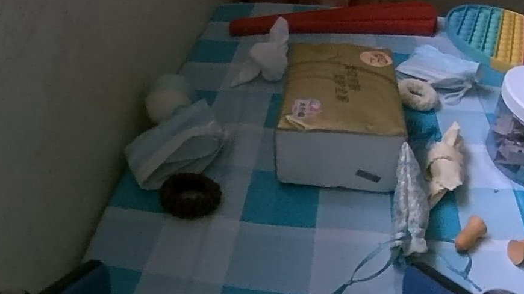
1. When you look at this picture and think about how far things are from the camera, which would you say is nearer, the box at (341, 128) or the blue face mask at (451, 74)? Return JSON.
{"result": "box"}
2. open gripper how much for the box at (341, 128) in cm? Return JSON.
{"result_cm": 8.9}
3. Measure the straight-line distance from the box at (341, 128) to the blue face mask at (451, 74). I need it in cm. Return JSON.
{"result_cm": 19.4}
